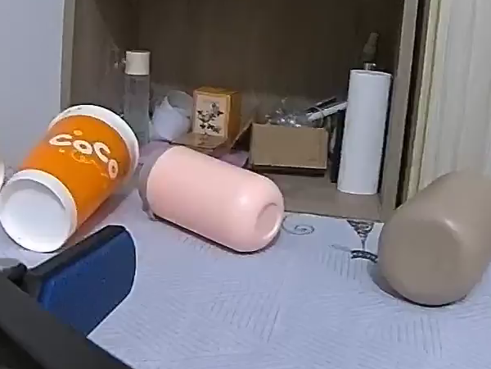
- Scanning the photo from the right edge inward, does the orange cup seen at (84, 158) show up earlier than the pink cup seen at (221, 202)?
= no
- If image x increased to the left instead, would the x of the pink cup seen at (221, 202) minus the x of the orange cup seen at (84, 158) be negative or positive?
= negative
